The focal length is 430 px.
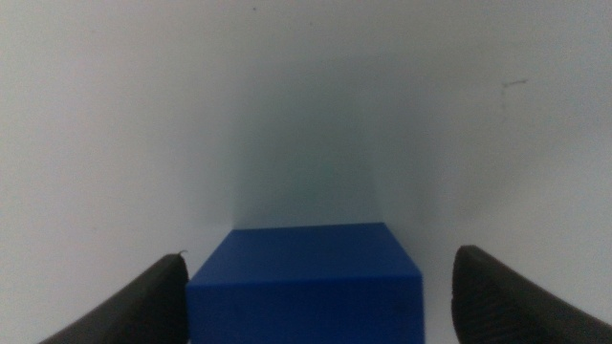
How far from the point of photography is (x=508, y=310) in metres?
0.089

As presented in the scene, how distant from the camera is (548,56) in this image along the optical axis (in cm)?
13.1

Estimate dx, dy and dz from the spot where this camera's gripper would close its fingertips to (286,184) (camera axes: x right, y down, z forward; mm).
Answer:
(-10, -27, 16)

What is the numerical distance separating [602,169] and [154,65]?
5.57 inches

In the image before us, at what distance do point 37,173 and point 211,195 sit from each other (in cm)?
5.4

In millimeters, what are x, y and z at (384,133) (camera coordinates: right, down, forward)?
(24, -12, 133)

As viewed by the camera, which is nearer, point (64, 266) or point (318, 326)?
point (318, 326)

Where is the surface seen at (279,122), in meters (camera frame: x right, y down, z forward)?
(-0.008, -0.015, 0.133)

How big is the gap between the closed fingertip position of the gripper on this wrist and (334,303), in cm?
2.2

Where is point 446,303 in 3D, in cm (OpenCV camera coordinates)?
(4.5, 4.2, 13.9)

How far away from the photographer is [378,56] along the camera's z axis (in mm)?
131

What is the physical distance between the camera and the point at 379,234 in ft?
0.424

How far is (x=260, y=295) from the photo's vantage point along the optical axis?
0.098 metres

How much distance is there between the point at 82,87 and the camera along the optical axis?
0.133 meters

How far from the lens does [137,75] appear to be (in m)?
0.132

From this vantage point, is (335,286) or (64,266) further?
(64,266)

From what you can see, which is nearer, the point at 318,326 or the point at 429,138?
the point at 318,326

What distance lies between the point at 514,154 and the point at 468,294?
0.166ft

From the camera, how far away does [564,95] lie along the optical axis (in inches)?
5.22

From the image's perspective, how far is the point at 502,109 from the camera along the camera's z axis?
133 mm

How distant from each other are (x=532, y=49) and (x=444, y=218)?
0.057m

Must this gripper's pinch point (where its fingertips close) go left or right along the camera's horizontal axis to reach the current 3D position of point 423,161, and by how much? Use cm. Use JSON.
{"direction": "right", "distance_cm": 3.2}

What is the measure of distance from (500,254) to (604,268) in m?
0.033

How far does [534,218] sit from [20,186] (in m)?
0.160
